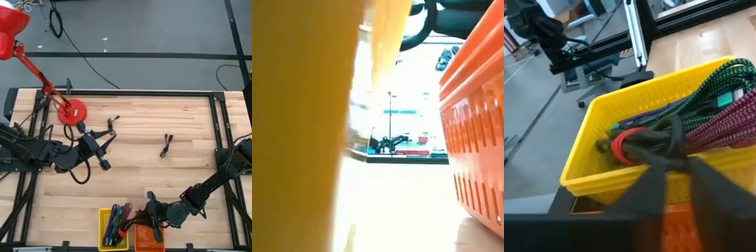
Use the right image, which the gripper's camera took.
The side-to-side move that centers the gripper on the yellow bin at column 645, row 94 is 2.3 cm left.
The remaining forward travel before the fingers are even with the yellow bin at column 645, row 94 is 12.8 cm.
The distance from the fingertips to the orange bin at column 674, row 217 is 3.2 cm.
